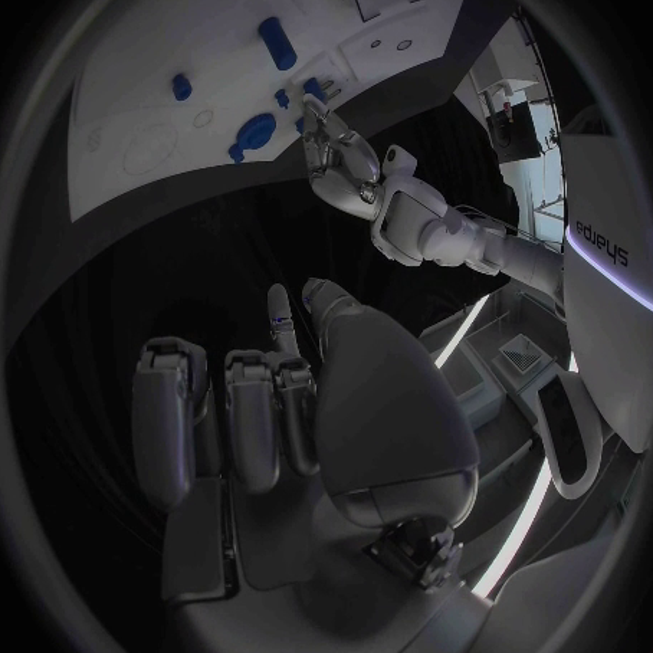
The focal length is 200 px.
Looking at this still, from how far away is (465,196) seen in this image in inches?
40.22

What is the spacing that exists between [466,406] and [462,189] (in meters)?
1.930

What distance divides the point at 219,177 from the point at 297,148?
21.0 cm

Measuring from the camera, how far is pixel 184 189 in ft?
0.810

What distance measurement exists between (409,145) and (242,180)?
3.413 ft

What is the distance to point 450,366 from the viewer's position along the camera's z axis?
2.269 metres

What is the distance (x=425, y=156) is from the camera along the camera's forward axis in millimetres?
922

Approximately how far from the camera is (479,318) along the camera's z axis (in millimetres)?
2526

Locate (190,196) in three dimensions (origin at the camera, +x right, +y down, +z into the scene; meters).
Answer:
(-0.260, -0.201, 0.284)

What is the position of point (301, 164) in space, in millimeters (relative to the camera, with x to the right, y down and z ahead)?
(-81, -415, 533)

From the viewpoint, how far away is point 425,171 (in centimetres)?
94.9

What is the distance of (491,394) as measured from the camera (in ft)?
6.128

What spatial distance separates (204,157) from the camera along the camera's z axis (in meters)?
0.209

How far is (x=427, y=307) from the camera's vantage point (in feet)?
3.994

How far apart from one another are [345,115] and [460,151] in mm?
1213

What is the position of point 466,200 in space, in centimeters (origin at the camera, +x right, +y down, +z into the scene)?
(97.8, -71.1, 102.9)
